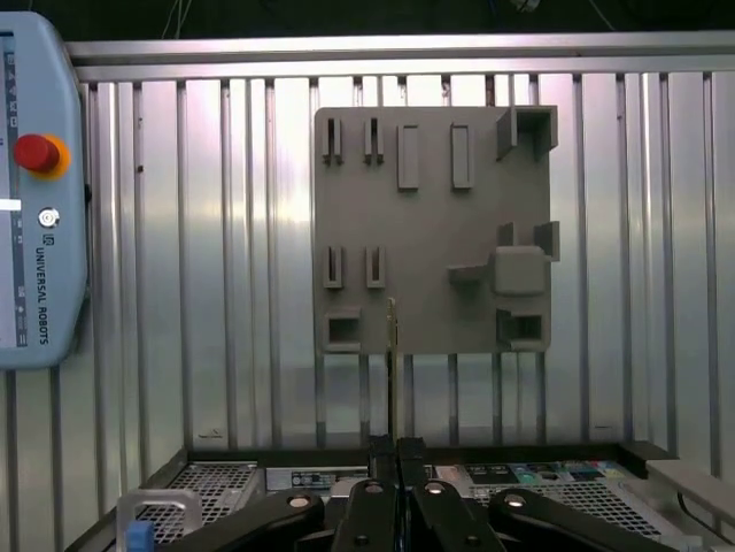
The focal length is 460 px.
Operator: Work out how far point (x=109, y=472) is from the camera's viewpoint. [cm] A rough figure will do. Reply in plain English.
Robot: The range from the camera to point (x=109, y=472) is 40 centimetres.
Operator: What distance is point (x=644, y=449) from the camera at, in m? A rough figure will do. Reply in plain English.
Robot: The z-distance from the camera to point (x=644, y=449) is 0.37 metres.
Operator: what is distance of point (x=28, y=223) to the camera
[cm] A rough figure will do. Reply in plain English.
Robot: Measured from the camera, point (x=28, y=223) is 37 centimetres away.
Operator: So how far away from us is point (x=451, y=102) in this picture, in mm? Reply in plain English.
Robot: Relative to the camera, point (x=451, y=102) sits at a depth of 408 millimetres.
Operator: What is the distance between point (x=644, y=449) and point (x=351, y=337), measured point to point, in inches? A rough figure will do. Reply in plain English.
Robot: Taking depth into account, point (x=644, y=449) and point (x=351, y=337) are 10 inches apart.
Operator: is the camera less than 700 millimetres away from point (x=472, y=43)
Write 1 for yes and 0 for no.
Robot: 1
